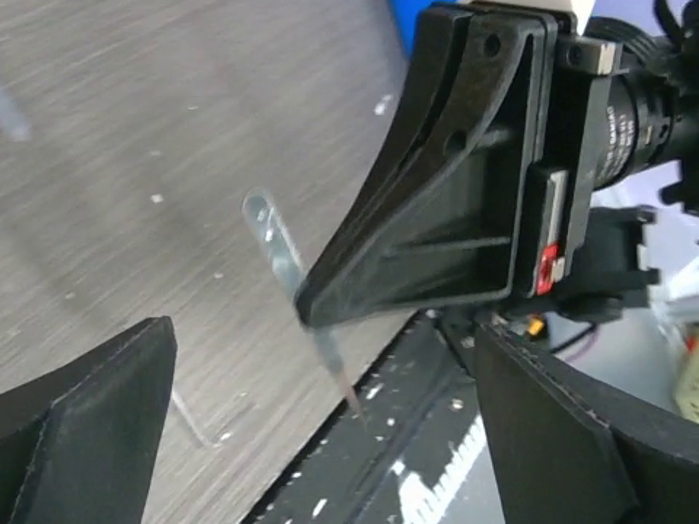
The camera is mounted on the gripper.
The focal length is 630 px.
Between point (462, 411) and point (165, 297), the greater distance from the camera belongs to point (462, 411).
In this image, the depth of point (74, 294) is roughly 34.3 centimeters.
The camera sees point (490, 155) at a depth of 22.2 centimeters.
